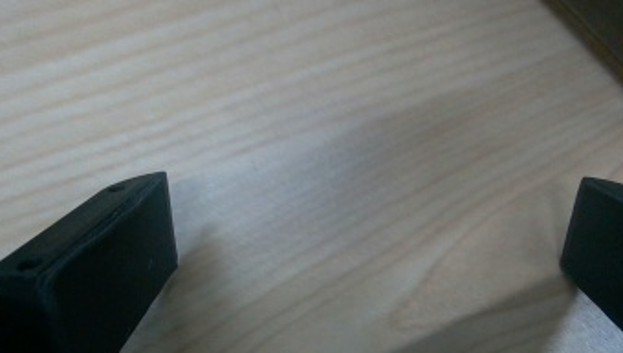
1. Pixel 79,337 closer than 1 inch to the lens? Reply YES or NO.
NO.
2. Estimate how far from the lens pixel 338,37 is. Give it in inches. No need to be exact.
5 inches.
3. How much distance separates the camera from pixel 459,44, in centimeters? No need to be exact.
12 centimeters.
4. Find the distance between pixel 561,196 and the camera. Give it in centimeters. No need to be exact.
10 centimeters.
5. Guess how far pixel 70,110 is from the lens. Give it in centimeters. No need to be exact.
12 centimeters.
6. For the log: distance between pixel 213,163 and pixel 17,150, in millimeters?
58 millimeters.
